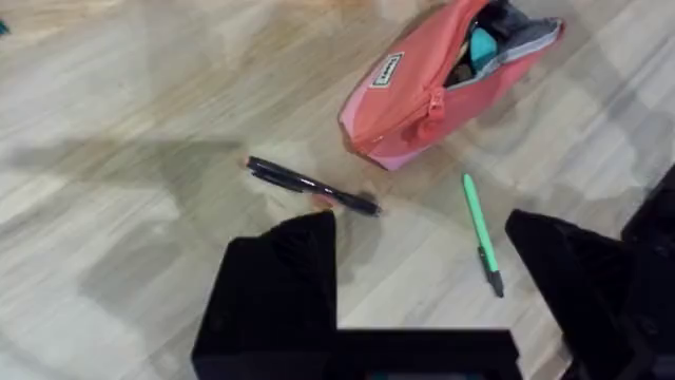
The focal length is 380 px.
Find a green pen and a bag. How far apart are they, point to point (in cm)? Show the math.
Green pen: pixel (486, 251), depth ≈ 42.1 cm
Bag: pixel (413, 100), depth ≈ 29.1 cm
Offset across the image ≈ 17.1 cm
Depth offset = 42.1 − 29.1 = 13.0 cm
Total distance = √(offset across the image² + depth offset²) = √(17.1² + 13.0²) = 21.5 cm
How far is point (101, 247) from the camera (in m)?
0.282
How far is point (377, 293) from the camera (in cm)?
37.4
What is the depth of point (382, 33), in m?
0.380
